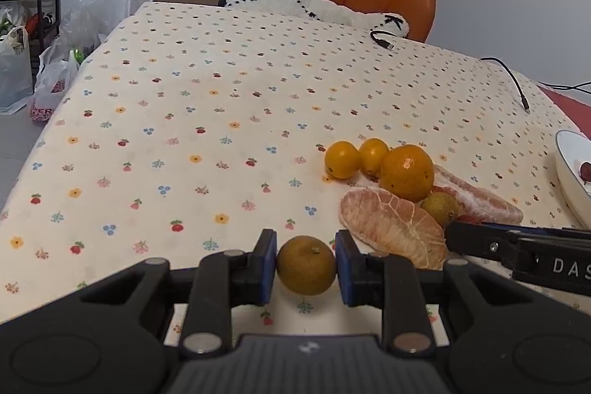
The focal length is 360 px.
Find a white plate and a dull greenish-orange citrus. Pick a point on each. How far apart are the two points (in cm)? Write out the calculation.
White plate: at (570, 179), depth ≈ 27.8 cm
Dull greenish-orange citrus: at (306, 266), depth ≈ 13.3 cm
Gap in the image plane ≈ 25.5 cm
Depth gap = 27.8 - 13.3 = 14.5 cm
Straight-line distance = sqrt(gap in the image plane^2 + depth gap^2) = sqrt(25.5^2 + 14.5^2) = 29.3 cm
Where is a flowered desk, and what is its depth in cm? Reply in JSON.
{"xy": [197, 102], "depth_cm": 27.9}
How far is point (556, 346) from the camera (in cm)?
4.9
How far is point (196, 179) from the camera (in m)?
0.214
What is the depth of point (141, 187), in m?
0.196
